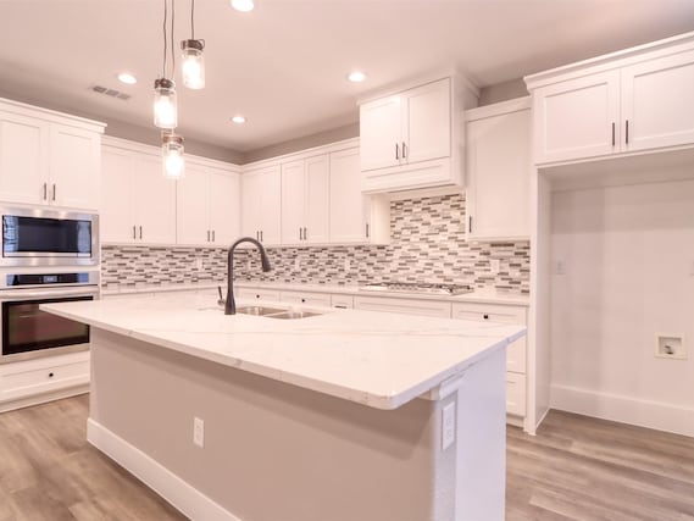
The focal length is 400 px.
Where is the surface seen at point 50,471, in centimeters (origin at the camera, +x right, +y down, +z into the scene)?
(-164, 117, 219)

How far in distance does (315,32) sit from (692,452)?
348 cm

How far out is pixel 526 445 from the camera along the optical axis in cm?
255

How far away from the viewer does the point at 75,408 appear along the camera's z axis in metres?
3.14

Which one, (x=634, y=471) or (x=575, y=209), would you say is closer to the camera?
(x=634, y=471)

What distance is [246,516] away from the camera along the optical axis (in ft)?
5.16

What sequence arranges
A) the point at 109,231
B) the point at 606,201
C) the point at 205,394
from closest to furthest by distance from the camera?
the point at 205,394 → the point at 606,201 → the point at 109,231

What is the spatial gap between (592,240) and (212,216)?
12.6 ft

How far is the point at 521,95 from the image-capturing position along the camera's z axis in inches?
126

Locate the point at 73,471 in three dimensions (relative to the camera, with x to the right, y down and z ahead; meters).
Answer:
(-1.51, 1.16, 2.19)

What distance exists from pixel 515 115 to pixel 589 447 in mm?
2291

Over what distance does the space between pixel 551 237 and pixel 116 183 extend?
3.97 metres

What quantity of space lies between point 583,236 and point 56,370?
4337 millimetres

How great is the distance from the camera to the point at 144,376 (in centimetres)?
206

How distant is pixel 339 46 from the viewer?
2738 mm

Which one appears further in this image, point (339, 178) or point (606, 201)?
point (339, 178)

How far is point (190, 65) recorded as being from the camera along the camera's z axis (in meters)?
1.69

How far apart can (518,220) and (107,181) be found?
3.69 meters

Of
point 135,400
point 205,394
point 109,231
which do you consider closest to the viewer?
point 205,394

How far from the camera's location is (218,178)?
4.80 metres

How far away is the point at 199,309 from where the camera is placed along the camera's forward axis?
2.21 meters

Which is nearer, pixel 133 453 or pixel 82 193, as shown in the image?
pixel 133 453

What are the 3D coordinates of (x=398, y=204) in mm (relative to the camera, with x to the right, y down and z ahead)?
(504, -554, 3957)
